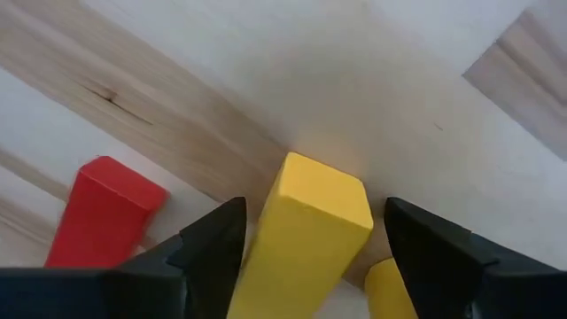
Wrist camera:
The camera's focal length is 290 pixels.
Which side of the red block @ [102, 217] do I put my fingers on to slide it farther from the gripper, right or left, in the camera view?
Right.
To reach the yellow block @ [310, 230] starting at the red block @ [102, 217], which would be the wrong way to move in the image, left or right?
Left.
